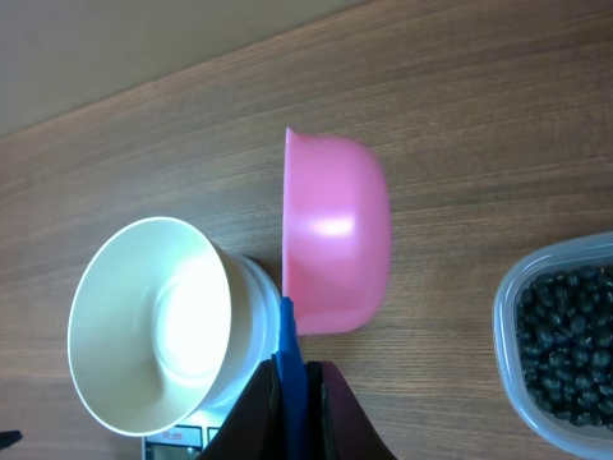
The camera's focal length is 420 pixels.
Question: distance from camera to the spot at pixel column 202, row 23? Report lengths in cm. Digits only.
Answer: 45.7

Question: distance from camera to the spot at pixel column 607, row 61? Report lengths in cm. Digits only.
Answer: 32.4

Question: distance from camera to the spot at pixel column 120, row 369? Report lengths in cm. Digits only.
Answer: 36.5

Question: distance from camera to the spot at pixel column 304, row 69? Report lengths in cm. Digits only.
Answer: 44.5

